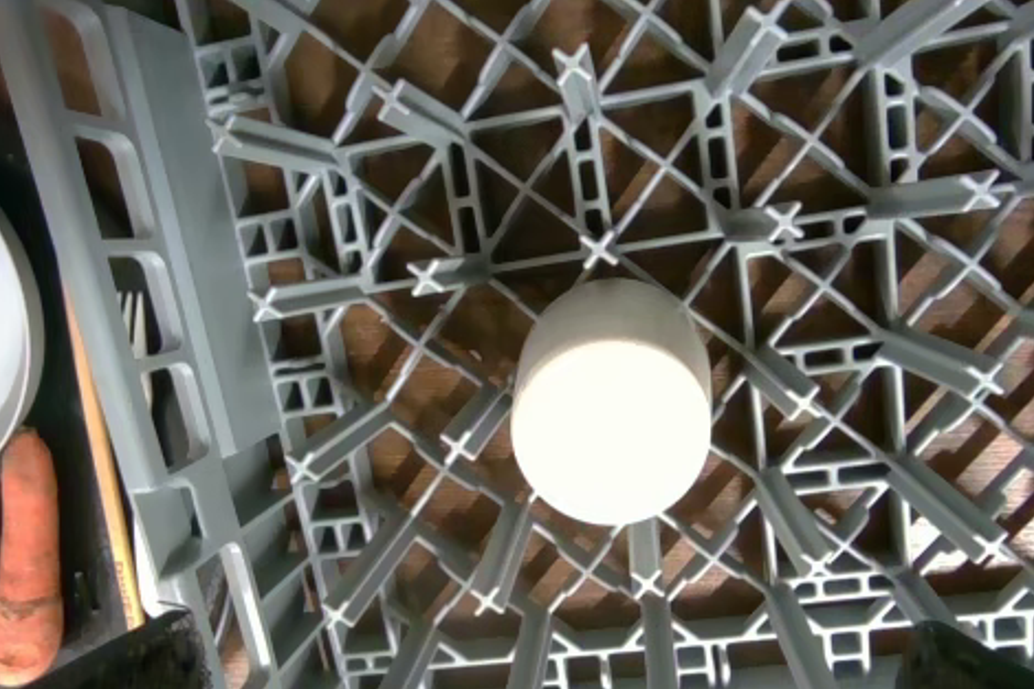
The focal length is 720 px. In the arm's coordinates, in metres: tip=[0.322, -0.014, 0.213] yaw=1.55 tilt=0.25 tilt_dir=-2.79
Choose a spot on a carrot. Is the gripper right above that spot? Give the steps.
Carrot: at (25, 604)
Where the gripper would land: (582, 440)
Error right in the image ≈ -0.268 m
Error up in the image ≈ -0.113 m
Image right, in the arm's axes = (cos(yaw), sin(yaw)) = (cos(1.55), sin(1.55)) = (0.021, 1.000)
Image up, in the arm's axes = (-sin(yaw), cos(yaw)) = (-1.000, 0.021)
Move = error right * image right + error up * image up = -0.268 * (0.021, 1.000) + (-0.113) * (-1.000, 0.021) = (0.107, -0.270) m
Goal = tip + move = (0.322, -0.014) + (0.107, -0.270) = (0.429, -0.284) m
Length of the move = sqrt(0.107^2 + (-0.270)^2) = 0.290 m
Lined up (within 0.02 m)? 0.290 >= 0.02, so no
